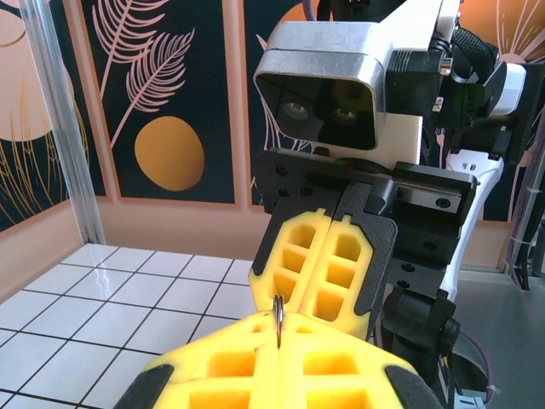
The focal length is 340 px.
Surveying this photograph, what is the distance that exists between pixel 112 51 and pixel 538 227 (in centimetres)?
95.4

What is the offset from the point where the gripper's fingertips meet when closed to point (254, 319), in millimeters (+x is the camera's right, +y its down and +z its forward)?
(-6, -6, -9)

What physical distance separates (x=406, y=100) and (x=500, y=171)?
39.6 centimetres

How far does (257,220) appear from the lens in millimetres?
812

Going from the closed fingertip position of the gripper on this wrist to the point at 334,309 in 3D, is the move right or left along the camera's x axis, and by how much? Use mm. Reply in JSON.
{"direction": "right", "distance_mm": 23}

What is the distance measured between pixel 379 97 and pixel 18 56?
33.79 inches

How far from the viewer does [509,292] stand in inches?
25.56

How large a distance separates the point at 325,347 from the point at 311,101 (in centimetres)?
8.6

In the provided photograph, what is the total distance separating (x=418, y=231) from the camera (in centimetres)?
15.7

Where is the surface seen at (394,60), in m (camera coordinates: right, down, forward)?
(0.038, -0.045, 0.104)

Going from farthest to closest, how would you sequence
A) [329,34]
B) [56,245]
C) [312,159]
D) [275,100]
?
[56,245] > [312,159] > [275,100] > [329,34]

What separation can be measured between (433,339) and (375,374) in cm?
40.7

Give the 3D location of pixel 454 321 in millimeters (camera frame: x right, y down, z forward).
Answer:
(226, 142, 412)

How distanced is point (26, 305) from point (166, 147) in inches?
16.71

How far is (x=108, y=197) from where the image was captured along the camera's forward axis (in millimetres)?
879

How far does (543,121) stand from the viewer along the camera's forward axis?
0.598 metres

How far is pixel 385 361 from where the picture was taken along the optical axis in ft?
0.214

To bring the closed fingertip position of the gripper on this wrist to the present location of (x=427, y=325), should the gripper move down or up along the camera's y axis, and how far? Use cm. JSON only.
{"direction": "down", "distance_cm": 11.1}

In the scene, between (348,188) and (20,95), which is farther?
(20,95)

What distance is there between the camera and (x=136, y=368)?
50.5 centimetres

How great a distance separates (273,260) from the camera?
0.139 metres

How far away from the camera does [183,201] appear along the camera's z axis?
0.837m

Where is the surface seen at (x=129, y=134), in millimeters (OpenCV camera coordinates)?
(-335, -172, 798)

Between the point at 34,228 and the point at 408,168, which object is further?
the point at 34,228

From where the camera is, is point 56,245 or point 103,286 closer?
point 103,286

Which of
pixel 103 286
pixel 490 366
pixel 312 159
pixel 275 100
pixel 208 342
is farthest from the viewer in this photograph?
pixel 103 286

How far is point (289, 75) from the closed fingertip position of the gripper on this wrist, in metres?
0.081
